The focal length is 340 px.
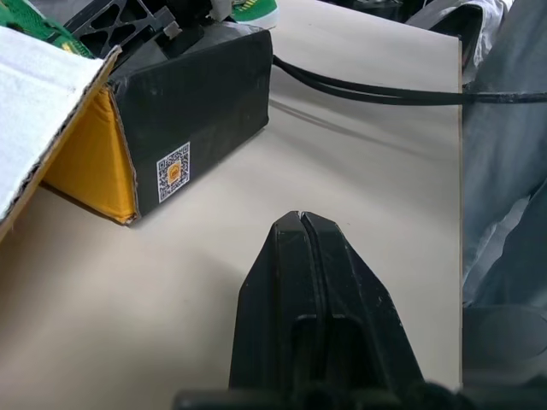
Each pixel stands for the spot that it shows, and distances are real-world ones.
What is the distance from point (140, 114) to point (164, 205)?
54mm

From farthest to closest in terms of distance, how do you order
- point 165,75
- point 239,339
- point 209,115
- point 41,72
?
1. point 209,115
2. point 165,75
3. point 41,72
4. point 239,339

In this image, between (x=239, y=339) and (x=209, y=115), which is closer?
(x=239, y=339)

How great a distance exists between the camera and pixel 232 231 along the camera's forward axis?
0.17 m

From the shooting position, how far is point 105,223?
0.16 metres

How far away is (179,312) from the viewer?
0.13m

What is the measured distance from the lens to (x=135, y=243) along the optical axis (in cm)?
15.1

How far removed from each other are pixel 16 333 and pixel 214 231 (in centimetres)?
8.5

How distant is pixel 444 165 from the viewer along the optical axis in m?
0.24

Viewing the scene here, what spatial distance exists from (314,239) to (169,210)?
112 mm

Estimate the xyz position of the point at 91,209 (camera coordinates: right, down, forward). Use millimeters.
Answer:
(-89, 2, 164)

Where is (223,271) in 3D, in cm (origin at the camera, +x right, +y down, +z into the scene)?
(-2.2, 2.9, 14.8)

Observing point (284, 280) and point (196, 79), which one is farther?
point (196, 79)

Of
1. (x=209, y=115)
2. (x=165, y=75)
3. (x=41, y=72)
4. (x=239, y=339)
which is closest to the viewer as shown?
(x=239, y=339)

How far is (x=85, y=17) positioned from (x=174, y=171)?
77mm

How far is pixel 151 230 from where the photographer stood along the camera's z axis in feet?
0.52

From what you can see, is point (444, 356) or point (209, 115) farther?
point (209, 115)

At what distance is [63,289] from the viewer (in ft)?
0.43

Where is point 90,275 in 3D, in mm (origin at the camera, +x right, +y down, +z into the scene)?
(-75, 29, 138)

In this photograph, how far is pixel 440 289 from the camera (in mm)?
162

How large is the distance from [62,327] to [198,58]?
0.12 metres

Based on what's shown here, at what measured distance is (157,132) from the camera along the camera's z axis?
144 mm
